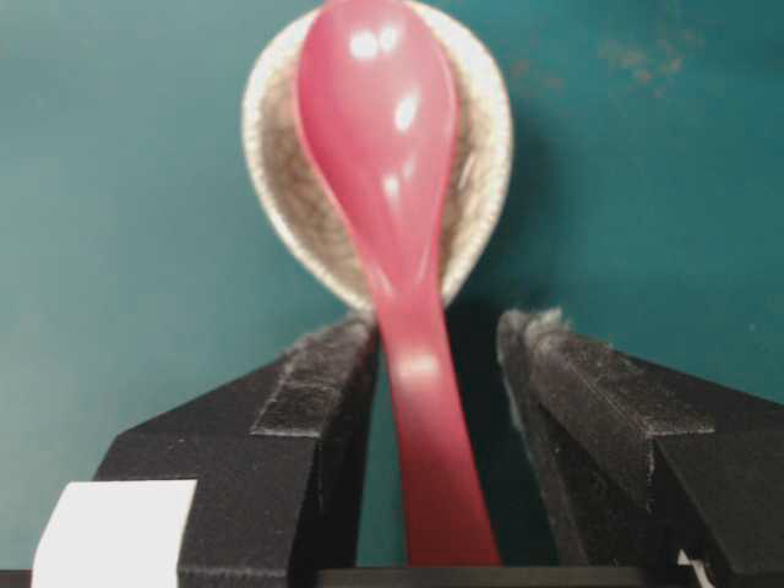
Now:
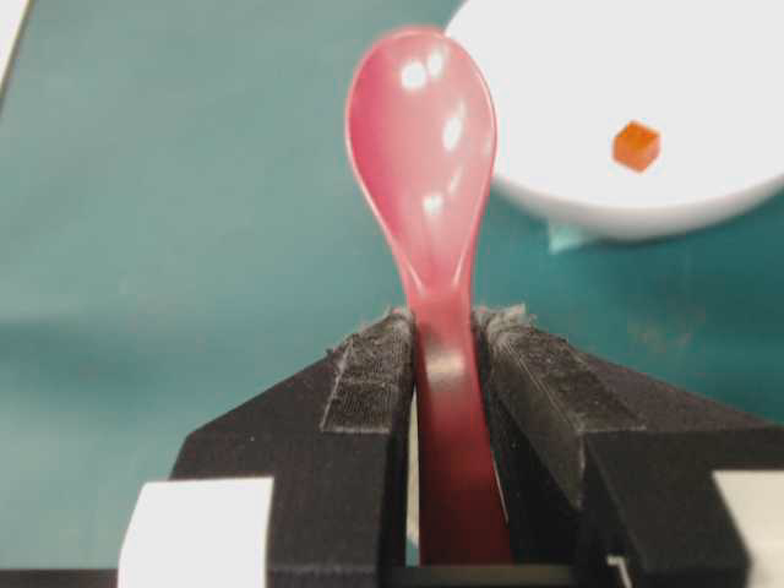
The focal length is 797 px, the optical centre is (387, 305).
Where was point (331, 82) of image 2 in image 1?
out of view
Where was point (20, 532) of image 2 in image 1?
out of view
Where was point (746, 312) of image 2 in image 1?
[750, 36]
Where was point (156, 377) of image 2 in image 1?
out of view
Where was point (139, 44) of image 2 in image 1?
out of view
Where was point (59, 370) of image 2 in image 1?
out of view
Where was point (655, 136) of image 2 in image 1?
out of view
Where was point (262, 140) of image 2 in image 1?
out of view
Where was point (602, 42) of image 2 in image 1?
out of view
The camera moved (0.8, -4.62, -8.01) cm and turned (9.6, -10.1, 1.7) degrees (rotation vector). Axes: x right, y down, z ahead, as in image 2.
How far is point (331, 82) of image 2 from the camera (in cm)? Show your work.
Same point in image 1: out of view, so can't triangulate
Depth by eye ~ 43.0 cm
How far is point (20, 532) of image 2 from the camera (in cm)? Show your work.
Same point in image 1: out of view, so can't triangulate
Depth by eye ~ 30.2 cm
